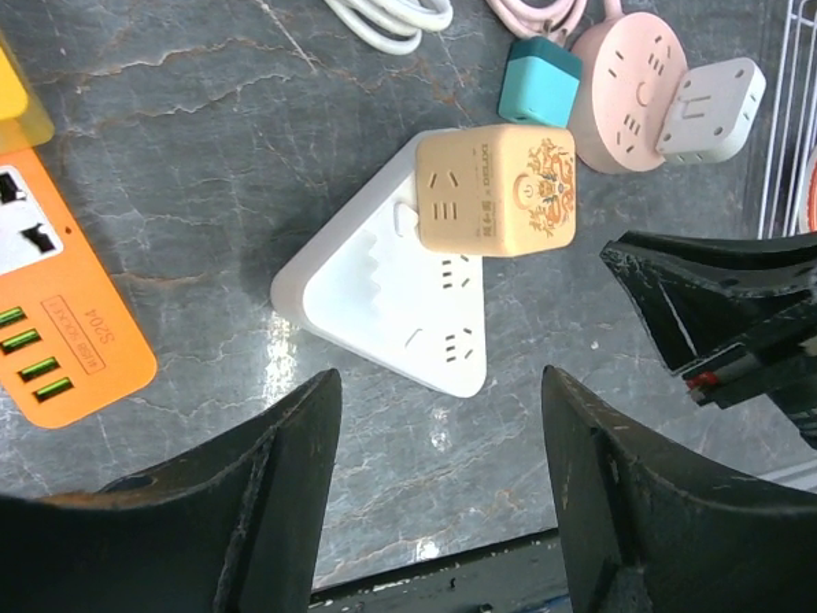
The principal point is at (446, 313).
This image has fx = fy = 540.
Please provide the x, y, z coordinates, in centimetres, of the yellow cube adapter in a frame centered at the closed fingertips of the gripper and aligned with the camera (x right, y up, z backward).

[2.3, 7.0, -7.6]

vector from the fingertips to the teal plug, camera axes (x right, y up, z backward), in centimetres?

[5.7, 14.8, -16.2]

